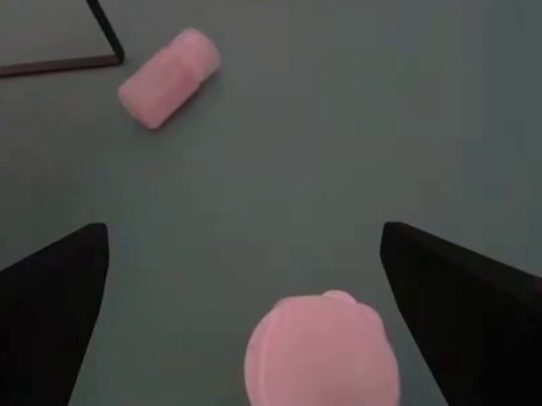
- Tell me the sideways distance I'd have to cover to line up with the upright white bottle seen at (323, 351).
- About 20 millimeters right.
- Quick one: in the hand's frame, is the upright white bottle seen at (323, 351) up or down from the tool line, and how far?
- The upright white bottle seen at (323, 351) is 28 millimeters down.
